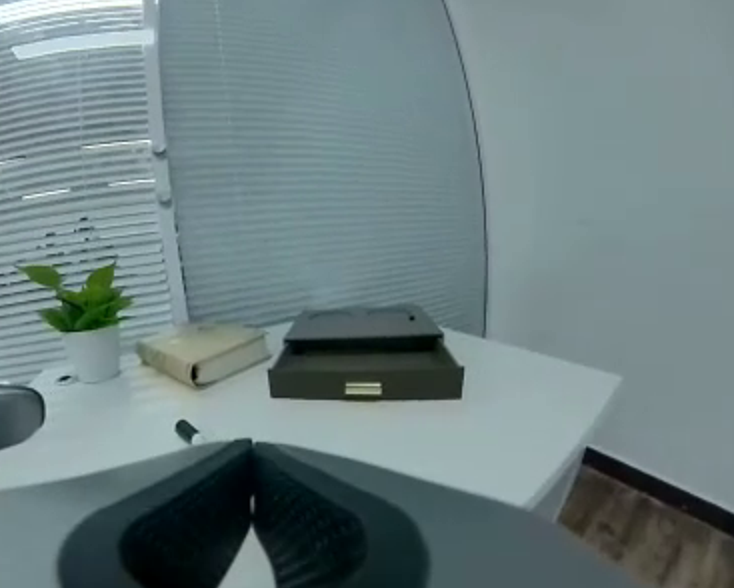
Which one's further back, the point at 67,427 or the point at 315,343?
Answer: The point at 315,343 lies farther out.
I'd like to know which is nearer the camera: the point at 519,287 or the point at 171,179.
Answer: It's the point at 171,179.
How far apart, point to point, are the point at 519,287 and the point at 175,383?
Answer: I'd say 46.8 inches.
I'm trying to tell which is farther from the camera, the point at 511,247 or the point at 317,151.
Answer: The point at 511,247 is deeper.
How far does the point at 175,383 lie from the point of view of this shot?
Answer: Maybe 15.3 inches.
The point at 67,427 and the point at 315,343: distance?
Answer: They're about 14.7 inches apart.
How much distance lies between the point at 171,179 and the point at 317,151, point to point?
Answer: Around 14.9 inches, point to point.
